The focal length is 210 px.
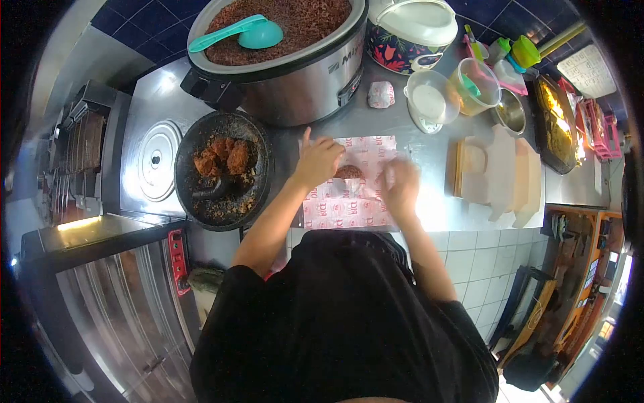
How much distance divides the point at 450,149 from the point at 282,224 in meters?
0.522

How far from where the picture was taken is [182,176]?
0.520m

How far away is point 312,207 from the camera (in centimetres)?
57.2

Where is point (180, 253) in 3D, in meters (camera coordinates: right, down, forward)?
(-0.478, 0.177, 0.554)

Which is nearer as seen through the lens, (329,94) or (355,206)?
(329,94)

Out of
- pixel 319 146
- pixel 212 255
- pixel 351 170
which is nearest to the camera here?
pixel 319 146

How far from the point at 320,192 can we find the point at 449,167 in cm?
39.1

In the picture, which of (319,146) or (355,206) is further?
(355,206)

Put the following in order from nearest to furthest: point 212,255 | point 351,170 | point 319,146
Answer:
point 319,146 < point 351,170 < point 212,255

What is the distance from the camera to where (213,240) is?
632 mm

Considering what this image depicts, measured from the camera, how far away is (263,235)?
0.379 metres

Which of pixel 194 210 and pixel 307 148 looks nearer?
pixel 307 148

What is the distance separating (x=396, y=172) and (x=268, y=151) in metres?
0.311

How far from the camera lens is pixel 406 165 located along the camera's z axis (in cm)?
37.3

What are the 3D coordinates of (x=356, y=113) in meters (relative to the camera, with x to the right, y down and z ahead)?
(0.097, -0.252, 0.560)

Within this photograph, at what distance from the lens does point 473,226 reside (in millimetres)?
540

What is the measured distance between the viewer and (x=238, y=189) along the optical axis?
54.4cm

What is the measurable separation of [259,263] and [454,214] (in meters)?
0.561

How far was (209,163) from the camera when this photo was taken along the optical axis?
522 mm

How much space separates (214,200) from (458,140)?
2.494 feet

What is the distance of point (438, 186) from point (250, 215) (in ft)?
1.752

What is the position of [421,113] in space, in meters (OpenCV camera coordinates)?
(0.280, -0.246, 0.503)

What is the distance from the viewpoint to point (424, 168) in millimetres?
548
